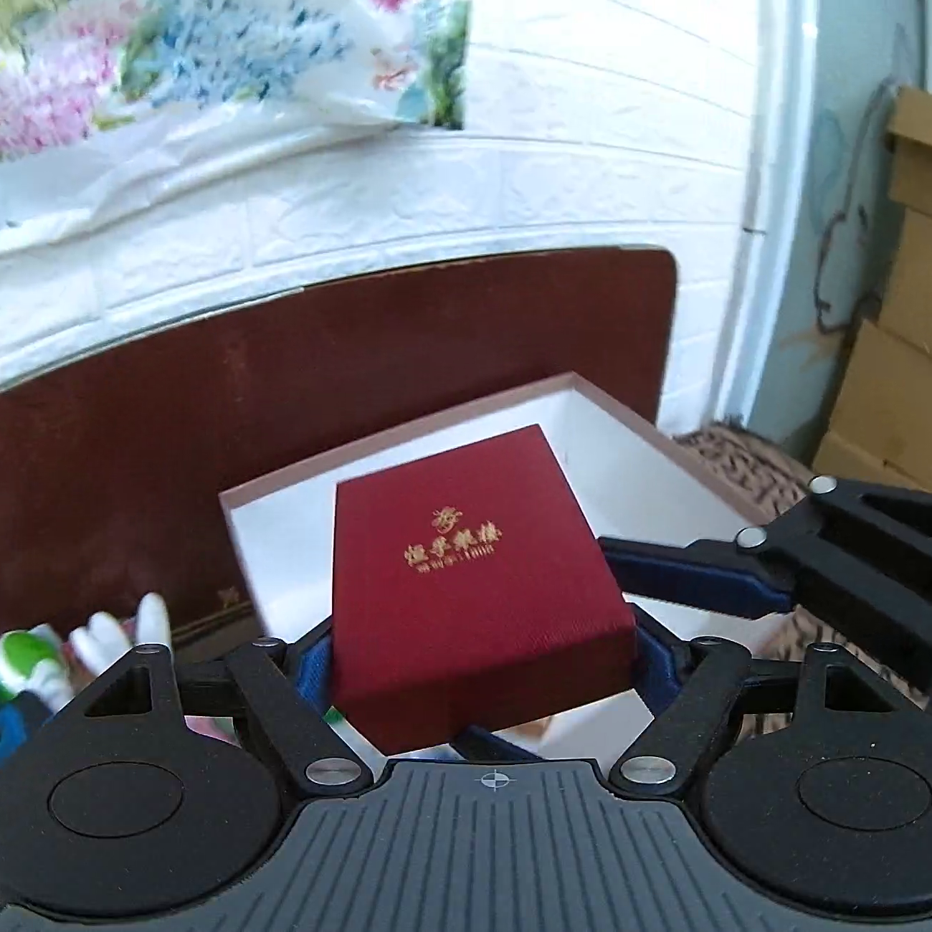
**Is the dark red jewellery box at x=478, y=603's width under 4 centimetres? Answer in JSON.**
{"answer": false}

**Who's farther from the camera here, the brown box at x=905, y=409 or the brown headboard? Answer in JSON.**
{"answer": "brown box"}

